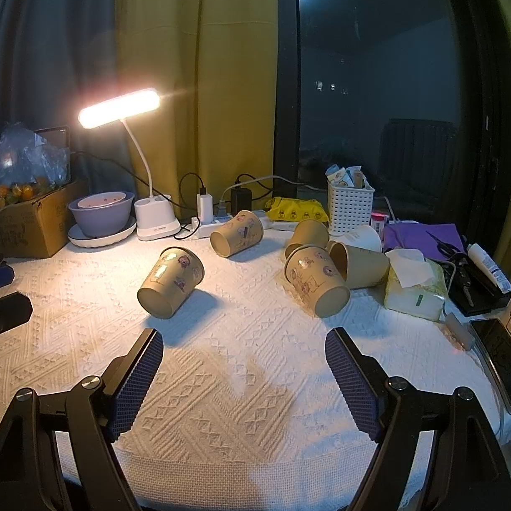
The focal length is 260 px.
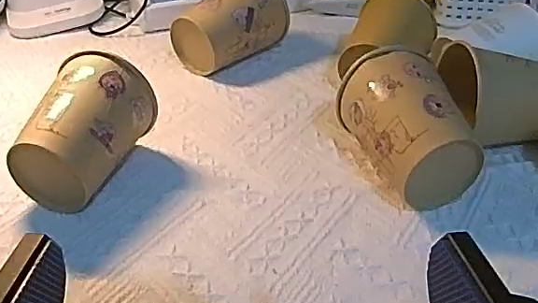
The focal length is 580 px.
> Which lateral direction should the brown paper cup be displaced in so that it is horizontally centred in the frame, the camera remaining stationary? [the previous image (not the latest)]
right
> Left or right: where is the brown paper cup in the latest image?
left
